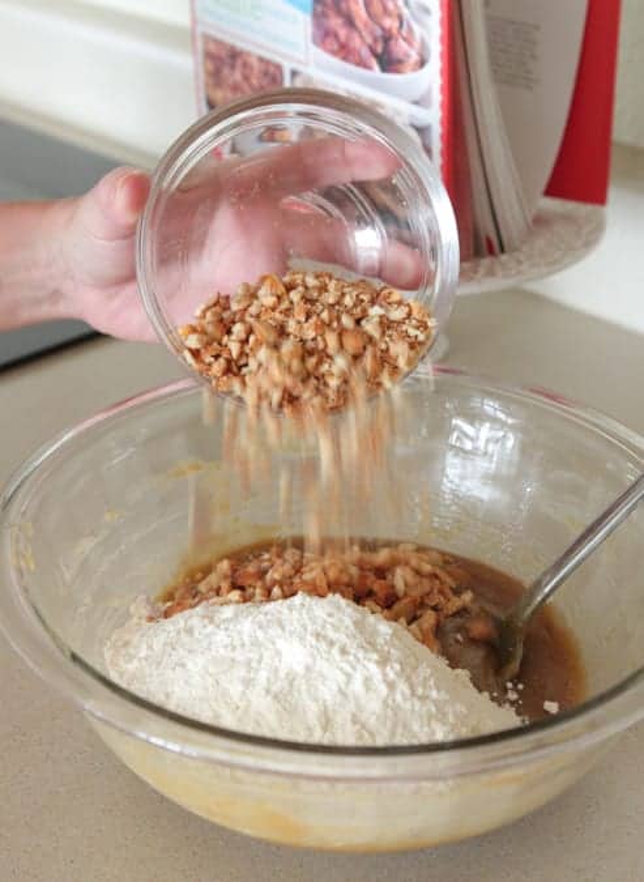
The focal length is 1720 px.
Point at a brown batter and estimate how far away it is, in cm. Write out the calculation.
Location: (410, 605)
Opposite edges: (187, 570), (579, 656)
Apparent size = √((579 - 187)² + (656 - 570)²) = 401 px
Physical size ≈ 15.4 cm
Depth = focal length · physical size / apparent size = 1720 · 15.4 / 401 = 66.1 cm
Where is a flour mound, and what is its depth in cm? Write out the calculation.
Location: (301, 672)
Opposite edges: (109, 644), (516, 715)
Apparent size = √((516 - 109)² + (715 - 644)²) = 413 px
Physical size ≈ 13.9 cm
Depth = focal length · physical size / apparent size = 1720 · 13.9 / 413 = 57.9 cm
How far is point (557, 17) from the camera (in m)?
0.78
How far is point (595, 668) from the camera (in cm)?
61.7
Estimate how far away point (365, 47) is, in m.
0.77
